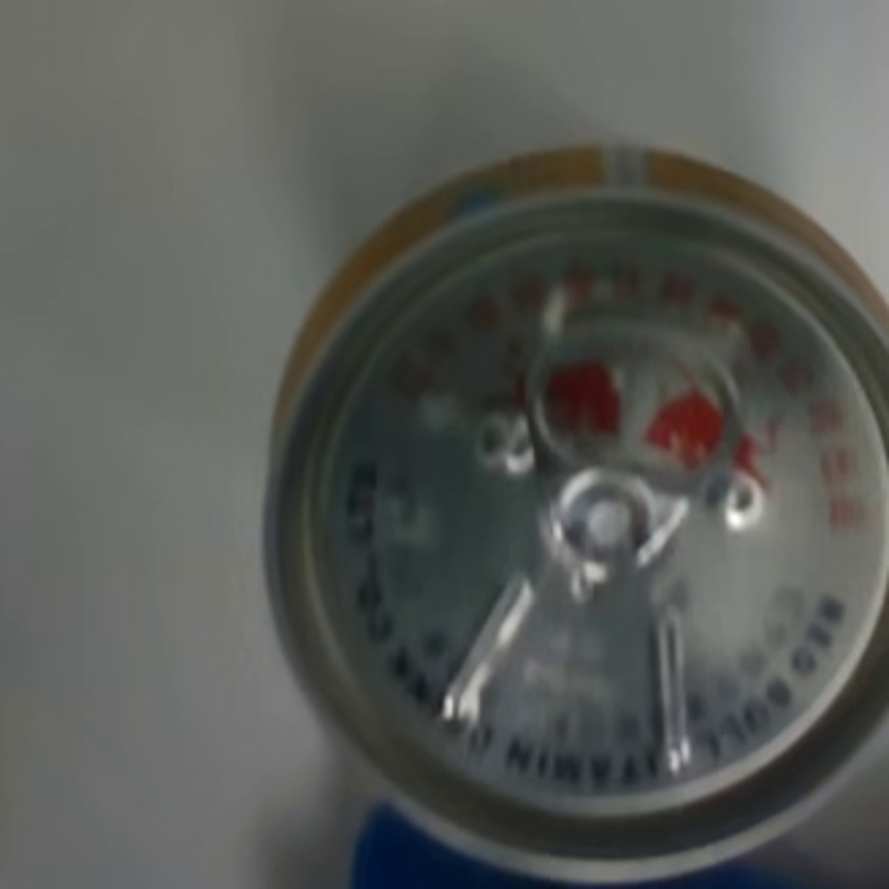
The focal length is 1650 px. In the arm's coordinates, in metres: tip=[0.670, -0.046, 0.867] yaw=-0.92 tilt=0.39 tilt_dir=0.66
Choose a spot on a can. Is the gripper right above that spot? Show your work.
Can: pixel (608, 532)
Spot straight below the gripper: (577, 650)
Gap right in the image ≈ 0.003 m
Gap up in the image ≈ 0.010 m
Image right, in the arm's axes = (cos(yaw), sin(yaw)) = (cos(-0.92), sin(-0.92)) = (0.606, -0.796)
Image up, in the arm's axes = (-sin(yaw), cos(yaw)) = (0.796, 0.606)
Move = gap right * image right + gap up * image up = 0.003 * (0.606, -0.796) + 0.010 * (0.796, 0.606) = (0.010, 0.004) m
Target = tip + move = (0.670, -0.046) + (0.010, 0.004) = (0.680, -0.042) m
Length of the move = sqrt(0.010^2 + 0.004^2) = 0.011 m
Lined up (within 0.02 m)? 0.011 < 0.02, so yes
